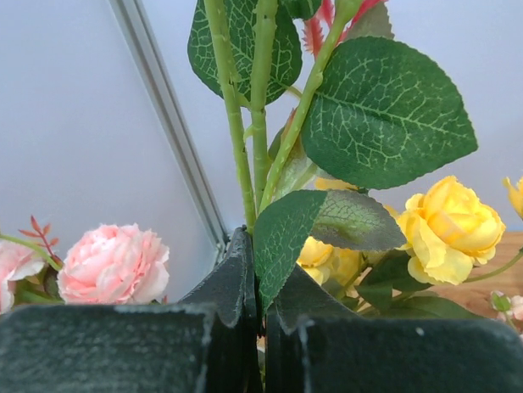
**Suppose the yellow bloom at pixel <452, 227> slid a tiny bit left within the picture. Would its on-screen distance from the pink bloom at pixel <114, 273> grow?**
no

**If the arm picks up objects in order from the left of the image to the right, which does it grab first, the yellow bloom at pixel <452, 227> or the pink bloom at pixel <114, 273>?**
the pink bloom

